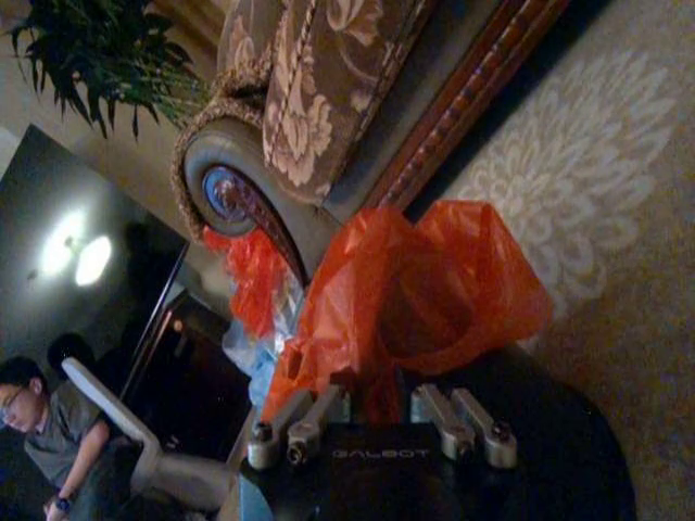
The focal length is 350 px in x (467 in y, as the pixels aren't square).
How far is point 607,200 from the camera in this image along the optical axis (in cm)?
44.5

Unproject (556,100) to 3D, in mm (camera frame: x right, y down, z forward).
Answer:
(371, -226, 632)

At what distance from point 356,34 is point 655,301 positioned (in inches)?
19.74

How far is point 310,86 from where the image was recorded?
67.6 cm

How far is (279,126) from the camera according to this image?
29.51 inches

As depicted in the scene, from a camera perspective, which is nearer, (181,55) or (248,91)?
(248,91)

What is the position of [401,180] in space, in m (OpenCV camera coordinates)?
(0.117, -0.150, 0.819)

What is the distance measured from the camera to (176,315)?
7.423ft

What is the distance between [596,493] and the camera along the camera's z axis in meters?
0.28

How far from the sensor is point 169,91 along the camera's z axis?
2.09 meters

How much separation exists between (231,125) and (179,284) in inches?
69.75

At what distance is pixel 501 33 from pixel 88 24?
2283 mm

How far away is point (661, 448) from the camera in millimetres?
295

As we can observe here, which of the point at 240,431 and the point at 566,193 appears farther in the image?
the point at 240,431

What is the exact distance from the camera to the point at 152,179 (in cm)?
239.0

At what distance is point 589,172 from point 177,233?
94.24 inches

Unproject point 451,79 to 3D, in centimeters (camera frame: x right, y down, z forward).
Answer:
(19.3, -27.1, 67.8)

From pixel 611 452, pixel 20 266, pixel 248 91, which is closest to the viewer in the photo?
pixel 611 452

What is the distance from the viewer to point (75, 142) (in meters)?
2.31

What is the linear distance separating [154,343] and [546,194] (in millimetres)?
2307

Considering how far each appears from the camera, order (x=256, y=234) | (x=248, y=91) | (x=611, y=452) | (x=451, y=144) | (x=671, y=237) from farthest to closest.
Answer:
(x=256, y=234), (x=248, y=91), (x=451, y=144), (x=671, y=237), (x=611, y=452)

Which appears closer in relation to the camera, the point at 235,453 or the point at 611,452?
the point at 611,452

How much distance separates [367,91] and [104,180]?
2359 mm
